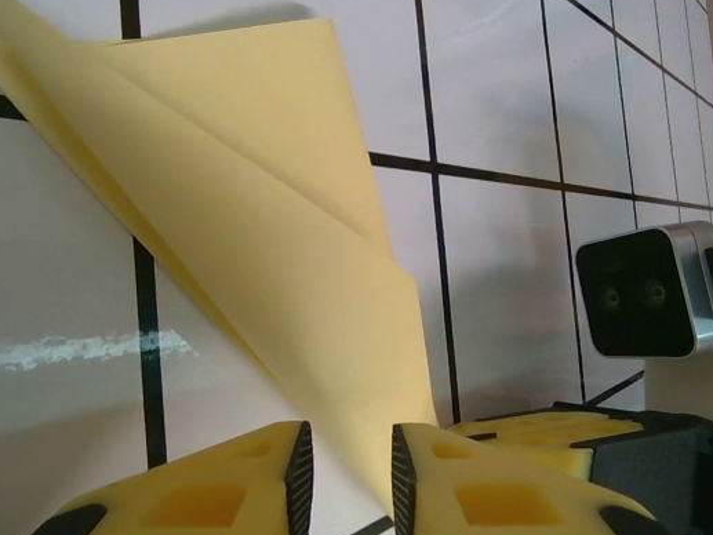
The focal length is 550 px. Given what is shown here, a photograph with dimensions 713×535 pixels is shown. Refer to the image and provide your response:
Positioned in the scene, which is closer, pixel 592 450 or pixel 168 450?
pixel 168 450

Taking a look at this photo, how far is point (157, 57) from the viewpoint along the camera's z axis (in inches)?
4.31

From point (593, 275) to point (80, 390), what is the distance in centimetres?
16.7

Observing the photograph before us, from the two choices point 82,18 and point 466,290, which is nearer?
point 82,18

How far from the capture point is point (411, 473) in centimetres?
7.3

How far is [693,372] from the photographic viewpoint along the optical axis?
17.7 centimetres

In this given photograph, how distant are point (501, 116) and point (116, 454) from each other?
17.8cm

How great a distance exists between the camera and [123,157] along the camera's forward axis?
10.1 centimetres

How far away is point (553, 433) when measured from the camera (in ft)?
0.481

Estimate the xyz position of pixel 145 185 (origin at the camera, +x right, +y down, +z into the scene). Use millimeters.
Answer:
(-41, -16, 104)

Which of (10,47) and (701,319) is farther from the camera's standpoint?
(701,319)

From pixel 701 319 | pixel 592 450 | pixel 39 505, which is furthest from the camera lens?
pixel 701 319

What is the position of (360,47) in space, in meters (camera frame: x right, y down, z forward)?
(0.001, -0.064, 0.155)

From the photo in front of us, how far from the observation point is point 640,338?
0.180 meters

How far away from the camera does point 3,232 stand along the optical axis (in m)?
0.088

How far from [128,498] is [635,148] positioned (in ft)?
1.139

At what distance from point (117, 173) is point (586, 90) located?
0.843ft

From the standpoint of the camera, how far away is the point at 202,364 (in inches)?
4.44

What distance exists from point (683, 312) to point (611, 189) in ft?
0.482

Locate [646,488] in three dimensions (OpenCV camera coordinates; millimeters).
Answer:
(70, 53, 133)

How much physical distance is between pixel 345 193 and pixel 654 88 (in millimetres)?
330

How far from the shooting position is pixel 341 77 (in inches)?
5.79

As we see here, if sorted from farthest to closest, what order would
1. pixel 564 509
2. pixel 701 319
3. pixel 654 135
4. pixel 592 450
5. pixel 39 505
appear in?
pixel 654 135 > pixel 701 319 > pixel 592 450 > pixel 39 505 > pixel 564 509
